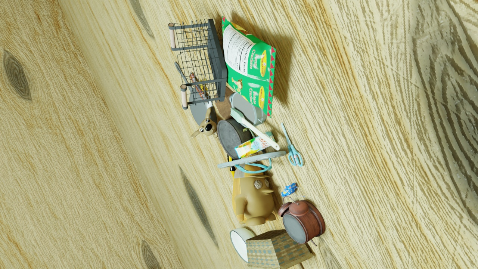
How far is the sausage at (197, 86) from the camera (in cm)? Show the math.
Endpoints: (190, 73), (205, 99)
Real size: about 11.5 cm
Size in pixels = sqrt((205 - 190)^2 + (99 - 73)^2) = 30 px
Focal length: about 340 px
Distance from the camera = focal length * real size / size in pixels = 340 * 11.5 / 30 = 130.3 cm
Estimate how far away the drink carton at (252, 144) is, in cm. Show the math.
Endpoints: (236, 153), (273, 136)
Real size: about 12.4 cm
Size in pixels = sqrt((273 - 236)^2 + (153 - 136)^2) = 41 px
Distance from the camera = focal length * real size / size in pixels = 340 * 12.4 / 41 = 102.8 cm
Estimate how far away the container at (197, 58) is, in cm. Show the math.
Endpoints: (192, 22), (208, 101)
Real size: about 24.1 cm
Size in pixels = sqrt((208 - 192)^2 + (101 - 22)^2) = 81 px
Distance from the camera = focal length * real size / size in pixels = 340 * 24.1 / 81 = 101.2 cm
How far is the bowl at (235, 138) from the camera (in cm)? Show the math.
Endpoints: (220, 120), (248, 140)
Real size: about 11.7 cm
Size in pixels = sqrt((248 - 220)^2 + (140 - 120)^2) = 34 px
Distance from the camera = focal length * real size / size in pixels = 340 * 11.7 / 34 = 117.0 cm
